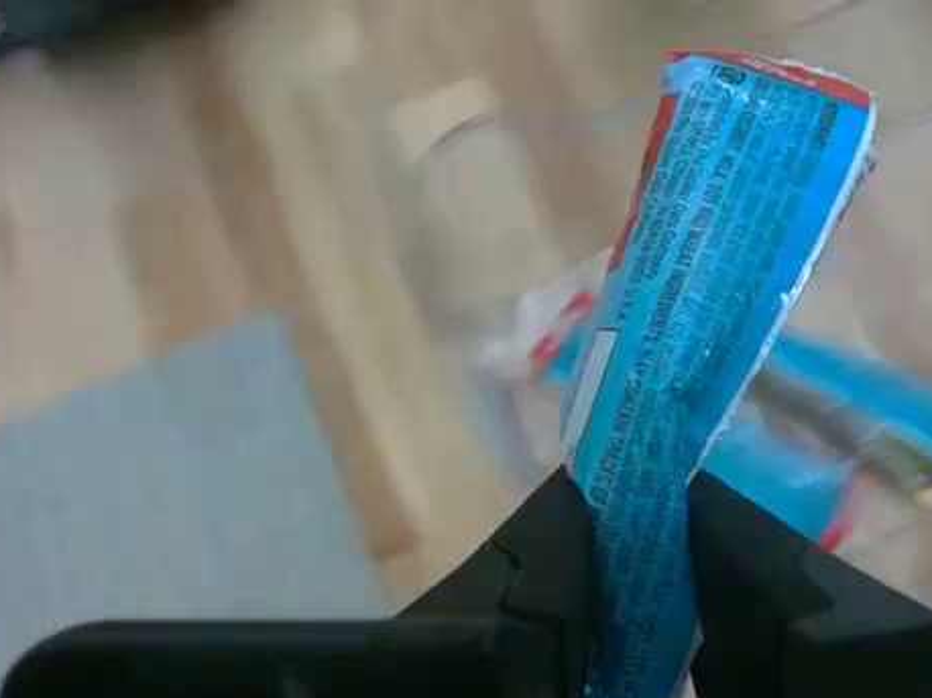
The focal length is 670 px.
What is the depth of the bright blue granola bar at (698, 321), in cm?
8.5
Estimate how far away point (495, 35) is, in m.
0.289
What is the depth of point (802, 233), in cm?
8.0
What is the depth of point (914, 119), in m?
0.272
